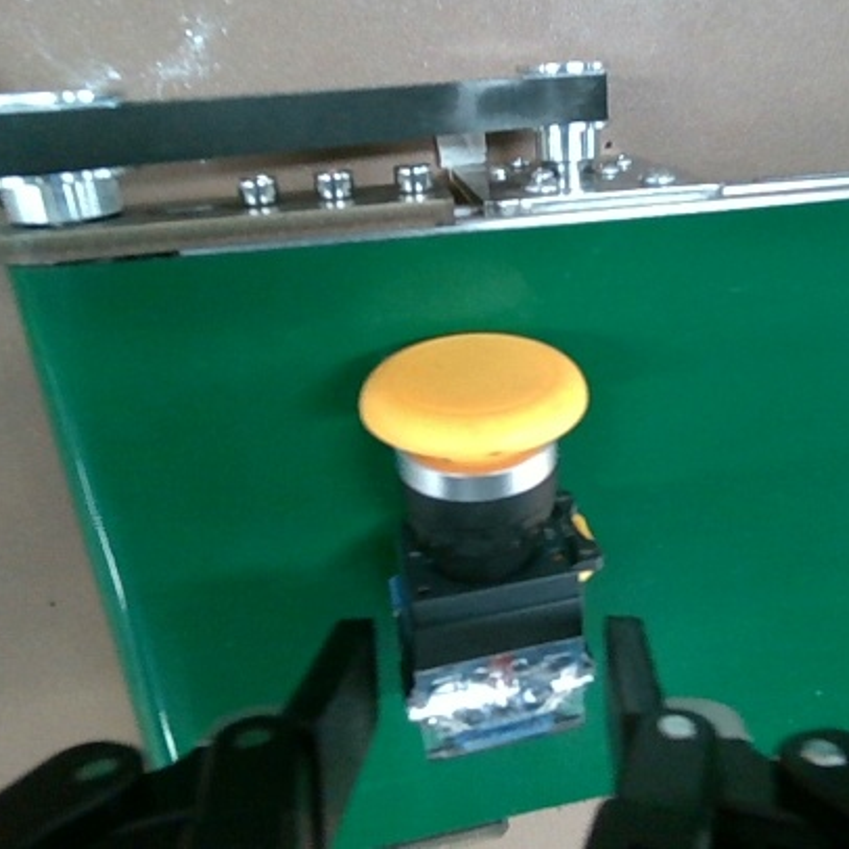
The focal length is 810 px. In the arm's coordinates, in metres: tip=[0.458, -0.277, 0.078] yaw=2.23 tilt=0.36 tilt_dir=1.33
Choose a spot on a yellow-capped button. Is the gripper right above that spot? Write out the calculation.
Yellow-capped button: at (477, 534)
Where the gripper would land: (491, 662)
Offset right in the picture: about -0.001 m
Offset up in the picture: about 0.036 m
Picture right, in the arm's axes = (cos(yaw), sin(yaw)) = (cos(2.23), sin(2.23)) = (-0.612, 0.790)
Picture up, in the arm's axes = (-sin(yaw), cos(yaw)) = (-0.790, -0.612)
Move = offset right * picture right + offset up * picture up = -0.001 * (-0.612, 0.790) + 0.036 * (-0.790, -0.612) = (-0.028, -0.023) m
New position = tip + move = (0.458, -0.277) + (-0.028, -0.023) = (0.430, -0.300) m
Distance to move = sqrt((-0.028)^2 + (-0.023)^2) = 0.036 m
Lined up (within 0.02 m)? 0.036 >= 0.02, so no
